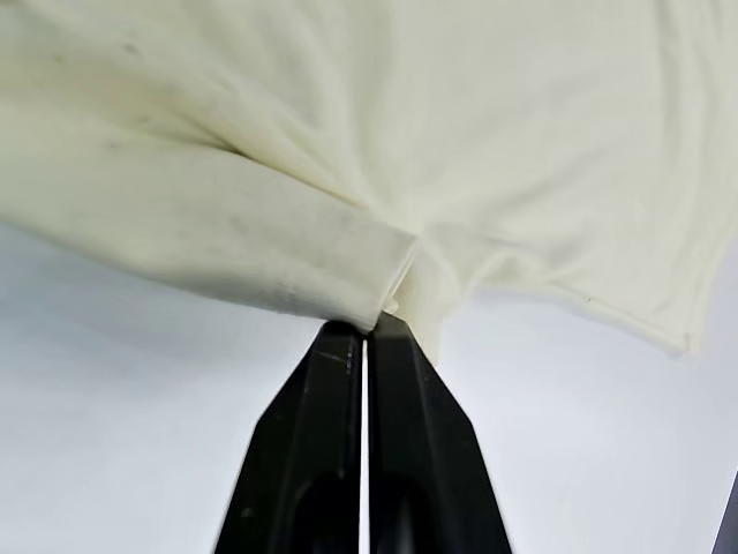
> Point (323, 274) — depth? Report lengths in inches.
Approx. 3 inches.
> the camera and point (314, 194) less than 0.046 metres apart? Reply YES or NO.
NO.
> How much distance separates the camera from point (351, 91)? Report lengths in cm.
Approx. 12 centimetres.
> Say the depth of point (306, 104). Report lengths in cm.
Approx. 11 centimetres.
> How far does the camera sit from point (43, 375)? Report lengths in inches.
Approx. 4 inches.
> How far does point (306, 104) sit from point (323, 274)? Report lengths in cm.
Approx. 6 centimetres.
